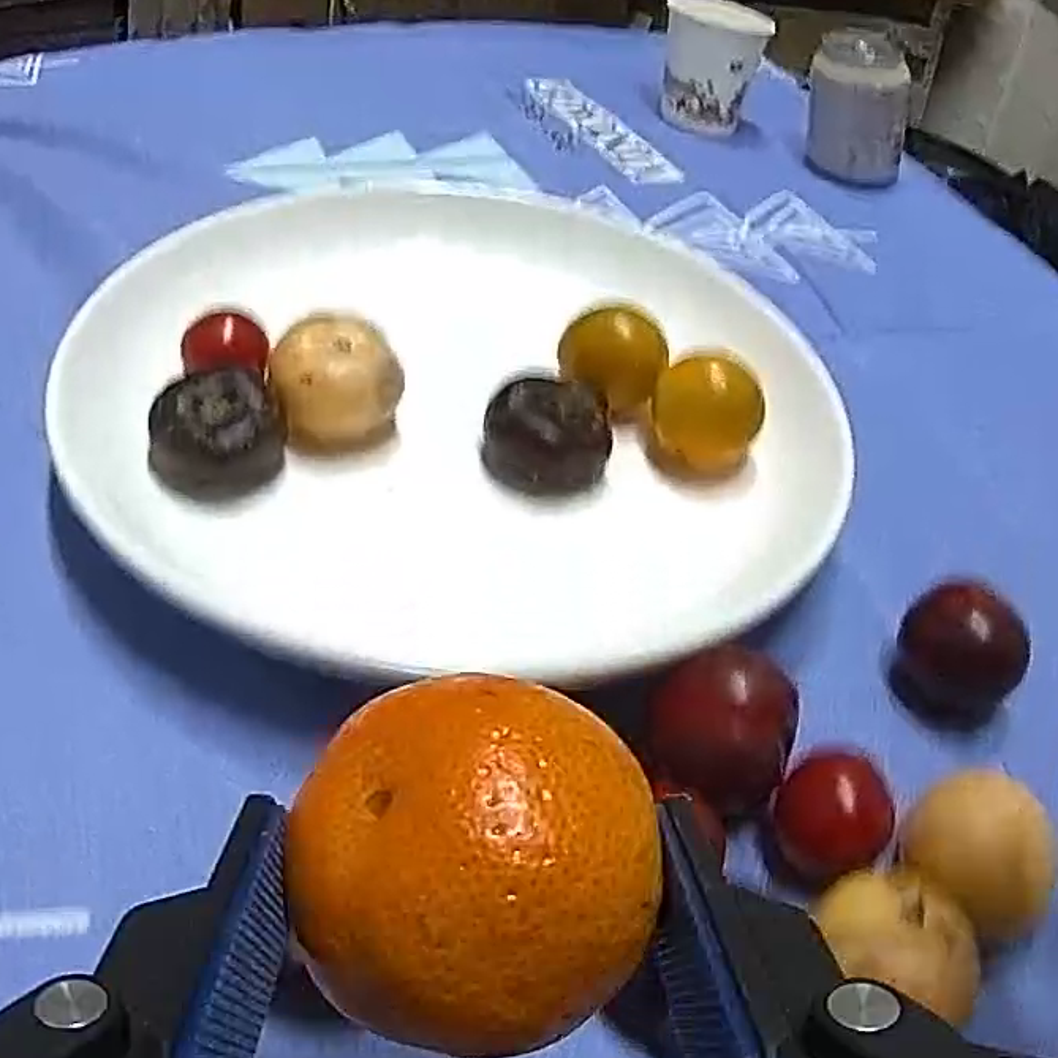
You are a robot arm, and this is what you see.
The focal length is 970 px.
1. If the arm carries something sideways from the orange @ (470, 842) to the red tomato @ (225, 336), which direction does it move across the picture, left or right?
Left
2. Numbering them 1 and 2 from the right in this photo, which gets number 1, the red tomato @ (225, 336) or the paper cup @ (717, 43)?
The paper cup
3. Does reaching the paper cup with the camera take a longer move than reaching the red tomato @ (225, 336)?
Yes
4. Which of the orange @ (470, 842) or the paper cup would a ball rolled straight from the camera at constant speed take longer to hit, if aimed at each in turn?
The paper cup
